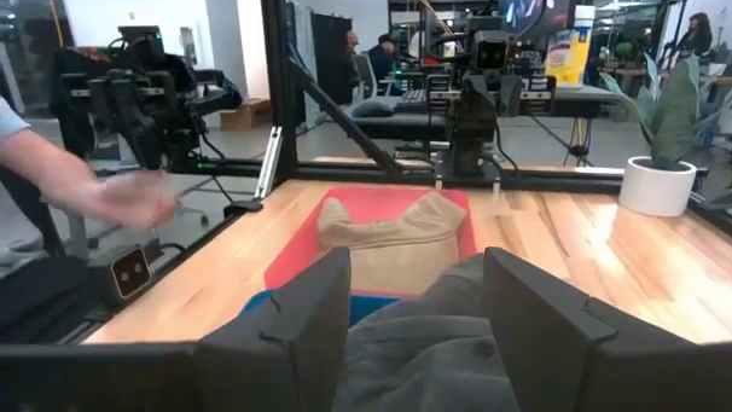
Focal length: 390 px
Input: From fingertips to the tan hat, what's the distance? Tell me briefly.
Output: Looks like 11.0 inches.
